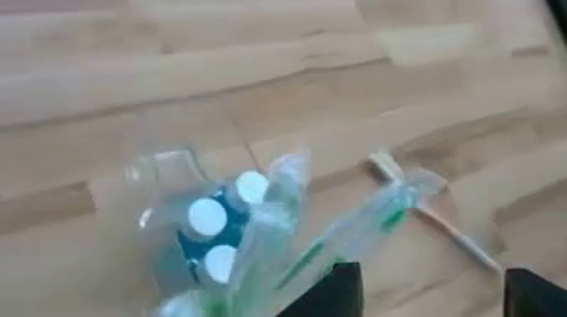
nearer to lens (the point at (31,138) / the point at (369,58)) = the point at (31,138)
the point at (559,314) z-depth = 7.6 cm
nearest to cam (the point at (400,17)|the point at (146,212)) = the point at (146,212)
